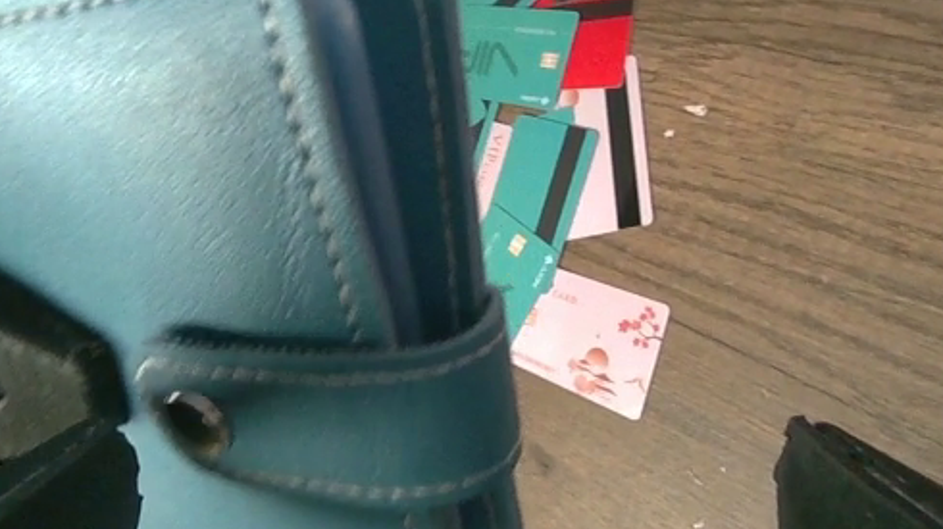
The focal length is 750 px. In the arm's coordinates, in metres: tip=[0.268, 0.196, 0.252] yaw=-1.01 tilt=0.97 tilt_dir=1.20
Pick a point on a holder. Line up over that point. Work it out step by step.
Holder: at (218, 216)
Spot straight below the gripper: (457, 467)
Offset right in the image ≈ -0.005 m
Offset up in the image ≈ 0.027 m
Image right, in the arm's axes = (cos(yaw), sin(yaw)) = (cos(-1.01), sin(-1.01)) = (0.532, -0.847)
Image up, in the arm's axes = (-sin(yaw), cos(yaw)) = (0.847, 0.532)
Move = offset right · image right + offset up · image up = -0.005 · (0.532, -0.847) + 0.027 · (0.847, 0.532) = (0.020, 0.019) m
New position = tip + move = (0.268, 0.196) + (0.020, 0.019) = (0.288, 0.215) m
Length of the move = √(0.020² + 0.019²) = 0.028 m
Already lined up (within 0.02 m)? 0.028 ≥ 0.02, so no
